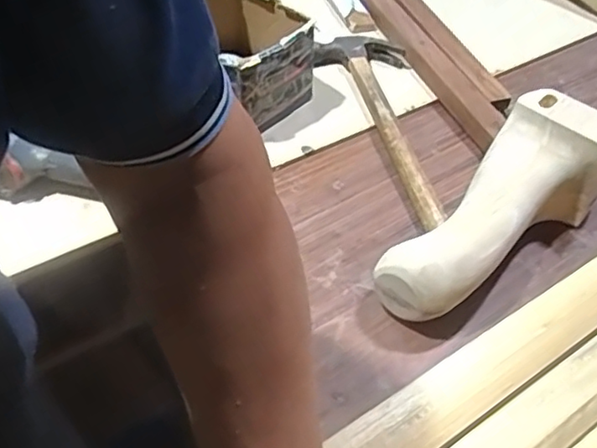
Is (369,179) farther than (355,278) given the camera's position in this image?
Yes

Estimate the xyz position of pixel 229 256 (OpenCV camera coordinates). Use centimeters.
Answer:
(-3.4, 1.6, 31.0)

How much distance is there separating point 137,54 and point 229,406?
7.15 inches

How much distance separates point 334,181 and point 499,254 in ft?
0.760

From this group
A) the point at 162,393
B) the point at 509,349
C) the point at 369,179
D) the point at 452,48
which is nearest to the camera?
the point at 509,349

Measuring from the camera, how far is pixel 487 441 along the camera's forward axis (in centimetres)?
45.8

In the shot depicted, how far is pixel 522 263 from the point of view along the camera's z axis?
64.1cm

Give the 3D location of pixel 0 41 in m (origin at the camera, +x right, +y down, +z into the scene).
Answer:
(-0.106, -0.065, 0.231)

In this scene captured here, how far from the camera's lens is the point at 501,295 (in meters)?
0.617

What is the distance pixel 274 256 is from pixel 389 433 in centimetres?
22.4

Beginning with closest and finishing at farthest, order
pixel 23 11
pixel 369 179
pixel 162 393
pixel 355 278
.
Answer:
pixel 23 11, pixel 355 278, pixel 369 179, pixel 162 393

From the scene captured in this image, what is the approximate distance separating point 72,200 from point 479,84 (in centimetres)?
50.8

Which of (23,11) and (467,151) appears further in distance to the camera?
(467,151)

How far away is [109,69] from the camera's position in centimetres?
25.5

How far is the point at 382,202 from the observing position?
703mm

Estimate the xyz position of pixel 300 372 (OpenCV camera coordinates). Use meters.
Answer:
(0.001, 0.081, 0.340)

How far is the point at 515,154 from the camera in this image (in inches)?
24.30

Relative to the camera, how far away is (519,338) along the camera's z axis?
20.50 inches

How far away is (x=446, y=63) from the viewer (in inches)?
32.48

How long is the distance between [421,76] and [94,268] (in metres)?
0.565

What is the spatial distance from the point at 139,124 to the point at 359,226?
41.8 cm

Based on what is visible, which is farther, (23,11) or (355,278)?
(355,278)

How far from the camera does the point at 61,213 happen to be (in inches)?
26.61
